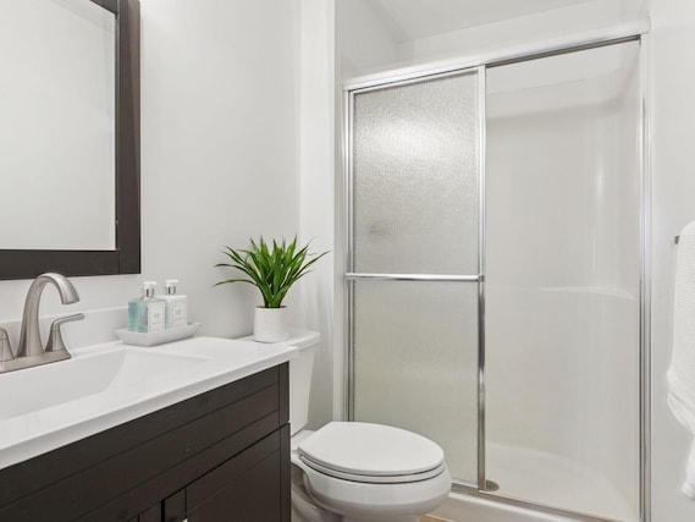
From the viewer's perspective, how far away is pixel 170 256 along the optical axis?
4.48ft

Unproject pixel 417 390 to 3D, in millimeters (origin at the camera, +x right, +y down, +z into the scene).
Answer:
(303, 563, 1954)

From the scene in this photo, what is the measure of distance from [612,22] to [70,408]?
273cm

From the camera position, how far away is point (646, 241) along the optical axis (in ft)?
5.26

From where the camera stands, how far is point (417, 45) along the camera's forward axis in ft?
8.85

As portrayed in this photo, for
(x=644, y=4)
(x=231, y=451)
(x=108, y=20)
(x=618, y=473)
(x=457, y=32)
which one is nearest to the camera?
(x=231, y=451)

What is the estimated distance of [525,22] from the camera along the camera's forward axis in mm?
2443

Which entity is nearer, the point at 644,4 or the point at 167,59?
the point at 167,59

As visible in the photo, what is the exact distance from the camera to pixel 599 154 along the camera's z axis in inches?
88.5

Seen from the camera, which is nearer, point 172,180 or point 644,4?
point 172,180

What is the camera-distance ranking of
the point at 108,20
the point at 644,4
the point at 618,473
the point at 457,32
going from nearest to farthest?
the point at 108,20
the point at 644,4
the point at 618,473
the point at 457,32

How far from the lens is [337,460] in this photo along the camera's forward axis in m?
1.35

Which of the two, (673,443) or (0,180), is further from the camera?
(673,443)

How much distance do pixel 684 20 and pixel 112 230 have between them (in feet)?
5.41

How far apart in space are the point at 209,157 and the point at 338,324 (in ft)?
2.99

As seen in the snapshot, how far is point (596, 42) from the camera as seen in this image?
166 centimetres

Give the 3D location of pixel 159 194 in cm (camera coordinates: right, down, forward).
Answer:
(-56, -20, 133)

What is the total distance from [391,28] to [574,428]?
236cm

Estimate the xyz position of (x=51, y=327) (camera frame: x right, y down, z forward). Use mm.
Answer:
(-652, 145, 982)

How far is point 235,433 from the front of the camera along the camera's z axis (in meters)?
0.93

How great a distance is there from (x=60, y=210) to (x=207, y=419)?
2.11ft

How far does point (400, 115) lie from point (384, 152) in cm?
17

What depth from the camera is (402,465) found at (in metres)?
1.32
